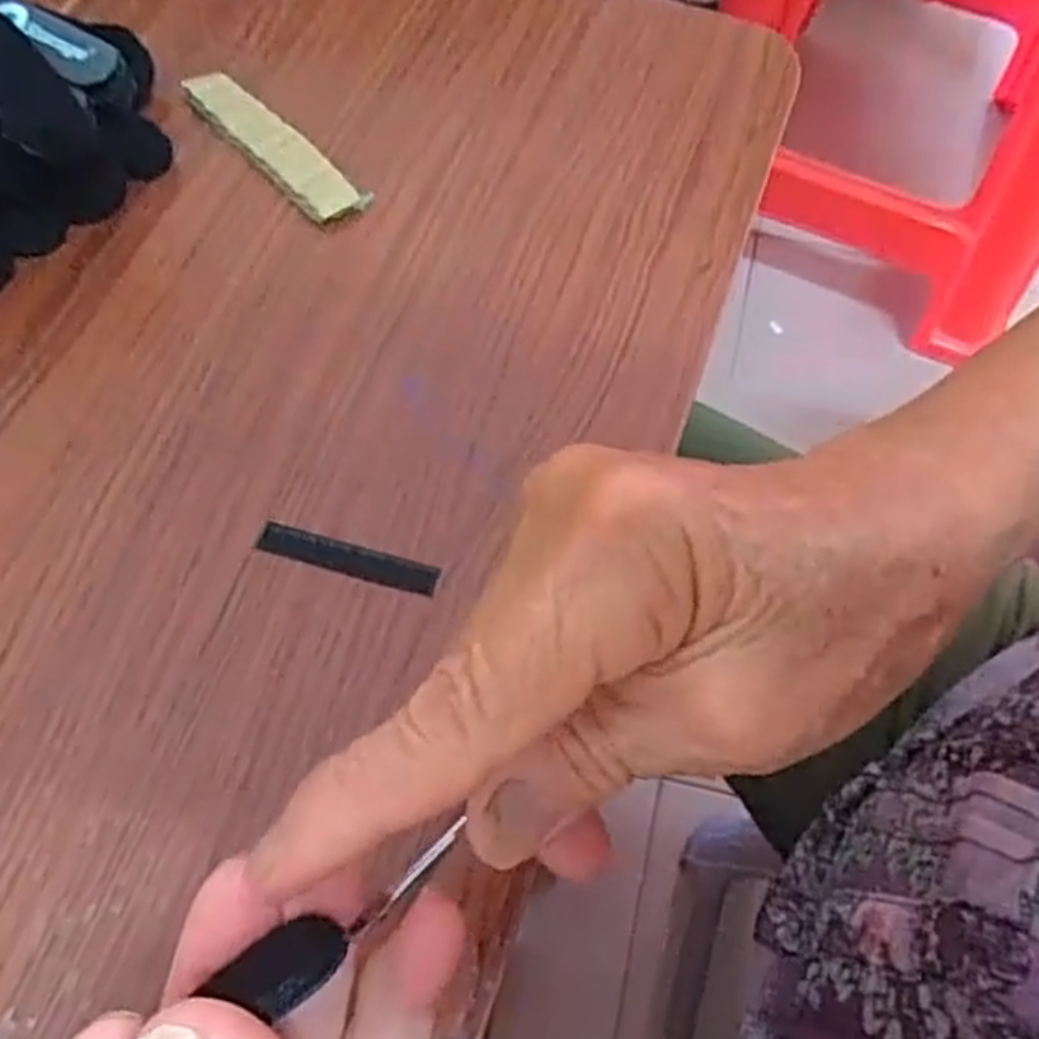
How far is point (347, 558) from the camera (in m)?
0.298
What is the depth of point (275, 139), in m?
0.362
